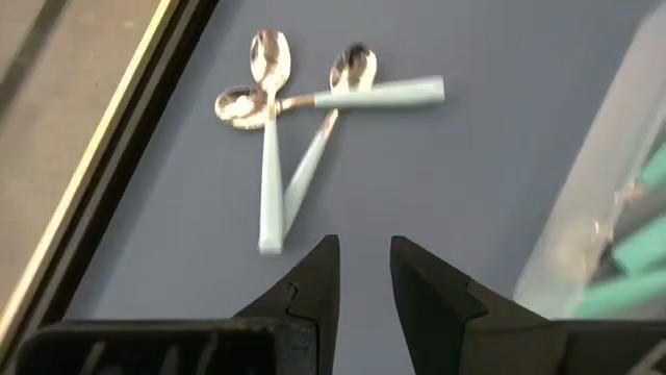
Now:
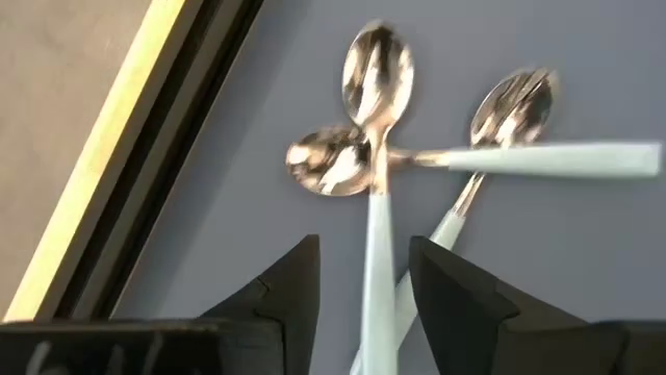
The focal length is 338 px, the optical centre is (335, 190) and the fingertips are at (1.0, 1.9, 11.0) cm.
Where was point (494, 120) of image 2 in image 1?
[342, 74]
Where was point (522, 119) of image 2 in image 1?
[359, 72]
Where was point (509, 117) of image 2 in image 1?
[351, 71]
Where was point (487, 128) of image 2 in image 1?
[339, 80]
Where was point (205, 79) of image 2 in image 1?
[174, 58]
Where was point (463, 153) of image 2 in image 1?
[324, 96]
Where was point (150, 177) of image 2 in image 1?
[137, 120]
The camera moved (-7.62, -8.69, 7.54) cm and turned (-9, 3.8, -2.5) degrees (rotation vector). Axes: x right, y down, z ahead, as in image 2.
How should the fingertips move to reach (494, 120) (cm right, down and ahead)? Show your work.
Same point in image 1: (342, 74)
Lens distortion: small
With the camera's turn undone = (342, 74) rotated by (9, -3.8, 2.5) degrees = (326, 11)
Parallax in x = 326 - 494 = -168 px
Pixels from centre = 326 - 335 = -9 px
Depth = (focal length × move right - pixels from centre × move ahead) / parallax = (338 × (-7.62) - (-9) × 7.54) / (-168) = (-2575.56 - (-67.86)) / (-168) = -2507.7 / (-168) = 14.9 cm
Right of the camera = (x - centre x) × depth / focal length = (494 - 335) × 14.9 / 338 = 7.0 cm
Down from the camera = (y - centre y) × depth / focal length = (120 - 190) × 14.9 / 338 = -3.1 cm
Offset = (right, down, depth) - fingertips = (7.0, -3.1, 14.9) - (1.0, 1.9, 11.0) = (6.0, -5.0, 3.9) cm
Between the fingers? no
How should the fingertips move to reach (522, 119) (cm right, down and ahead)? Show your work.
Same point in image 1: (359, 72)
Lens distortion: small
With the camera's turn undone = (359, 72) rotated by (9, -3.8, 2.5) degrees = (344, 10)
Parallax in x = 344 - 522 = -178 px
Pixels from centre = 344 - 335 = 9 px
Depth = (focal length × move right - pixels from centre × move ahead) / parallax = (338 × (-7.62) - 9 × 7.54) / (-178) = (-2575.56 - 67.86) / (-178) = -2643.42 / (-178) = 14.9 cm
Right of the camera = (x - centre x) × depth / focal length = (522 - 335) × 14.9 / 338 = 8.2 cm
Down from the camera = (y - centre y) × depth / focal length = (119 - 190) × 14.9 / 338 = -3.1 cm
Offset = (right, down, depth) - fingertips = (8.2, -3.1, 14.9) - (1.0, 1.9, 11.0) = (7.2, -5.0, 3.9) cm
Between the fingers? no
